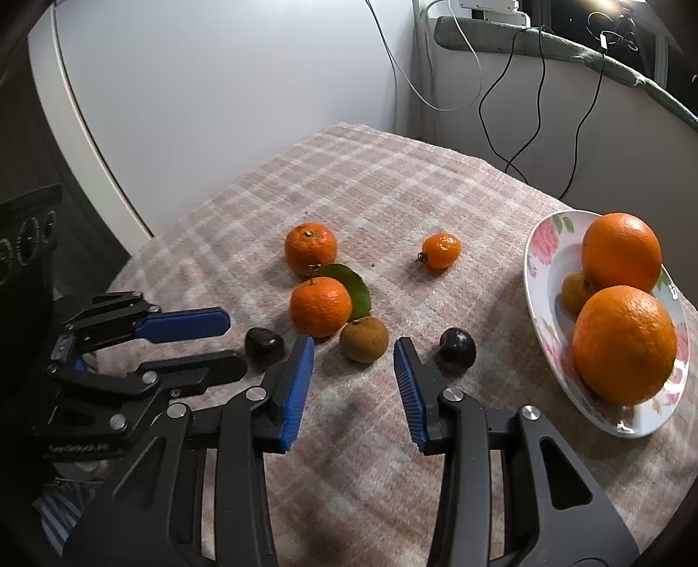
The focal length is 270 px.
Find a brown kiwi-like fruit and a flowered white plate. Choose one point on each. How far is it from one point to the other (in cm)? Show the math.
Brown kiwi-like fruit: at (364, 339), depth ≈ 13.8 cm
Flowered white plate: at (553, 247), depth ≈ 15.4 cm
Difference in the image plane ≈ 15.0 cm
Depth difference = 15.4 − 13.8 = 1.6 cm
Straight-line distance = √(difference in the image plane² + depth difference²) = √(15.0² + 1.6²) = 15.1 cm
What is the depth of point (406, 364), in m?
0.099
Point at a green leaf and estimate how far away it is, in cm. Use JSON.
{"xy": [357, 290], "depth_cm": 17.3}
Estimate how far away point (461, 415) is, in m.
0.067
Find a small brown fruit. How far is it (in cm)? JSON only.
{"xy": [578, 290], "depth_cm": 12.7}
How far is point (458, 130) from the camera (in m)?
0.510
